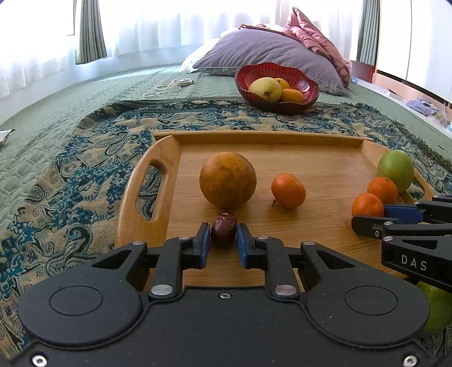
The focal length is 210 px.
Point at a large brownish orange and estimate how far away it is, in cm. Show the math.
Pixel: (228, 180)
Edges: (199, 180), (256, 180)
Span in the image = 256 - 199 = 57 px
Actual span ~ 5.1 cm
Depth = focal length * actual span / span in the image = 210 * 5.1 / 57 = 18.8 cm
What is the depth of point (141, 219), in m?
0.162
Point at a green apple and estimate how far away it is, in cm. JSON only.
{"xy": [396, 166], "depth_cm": 19.7}
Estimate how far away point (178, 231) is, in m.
0.178
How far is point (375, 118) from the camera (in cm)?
50.1
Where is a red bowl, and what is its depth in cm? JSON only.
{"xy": [250, 73], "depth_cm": 53.0}
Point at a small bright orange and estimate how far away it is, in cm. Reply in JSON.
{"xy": [366, 204], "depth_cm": 16.9}
